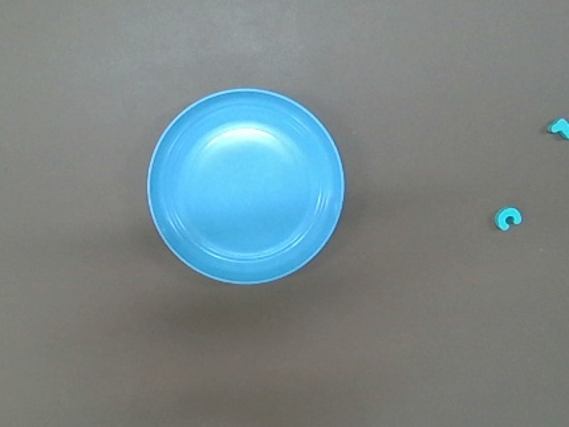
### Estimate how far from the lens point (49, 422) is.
Approx. 0.567 meters.

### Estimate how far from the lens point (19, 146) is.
Approx. 0.511 meters.

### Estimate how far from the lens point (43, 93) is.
Approx. 0.505 meters.

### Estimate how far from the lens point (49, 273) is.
Approx. 0.537 meters.

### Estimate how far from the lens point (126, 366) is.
Approx. 0.564 meters.

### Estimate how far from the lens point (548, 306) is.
Approx. 0.596 meters.

